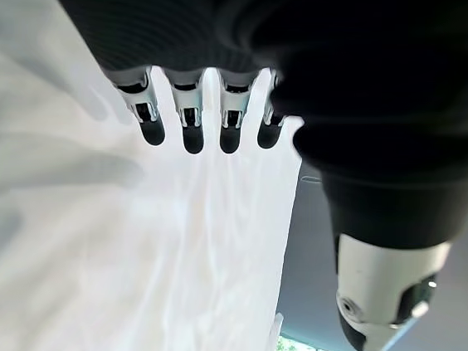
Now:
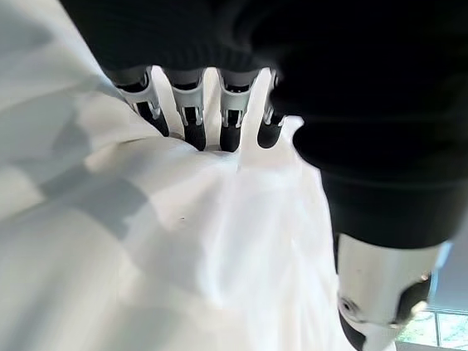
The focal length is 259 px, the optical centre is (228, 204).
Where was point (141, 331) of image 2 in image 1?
out of view
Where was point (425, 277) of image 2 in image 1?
on the gripper
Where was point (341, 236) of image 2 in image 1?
on the gripper
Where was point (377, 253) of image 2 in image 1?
on the gripper
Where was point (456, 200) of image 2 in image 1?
on the gripper
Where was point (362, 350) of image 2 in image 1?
on the gripper
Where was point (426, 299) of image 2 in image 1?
on the gripper
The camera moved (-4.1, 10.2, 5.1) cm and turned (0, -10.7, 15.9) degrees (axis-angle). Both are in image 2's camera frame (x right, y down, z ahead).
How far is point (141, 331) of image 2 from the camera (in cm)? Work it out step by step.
In image 1: out of view, so can't triangulate
Depth ≈ 11.5 cm
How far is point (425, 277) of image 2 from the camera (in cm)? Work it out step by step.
In image 1: it moves with the camera, so can't triangulate
Depth ≈ 6.7 cm
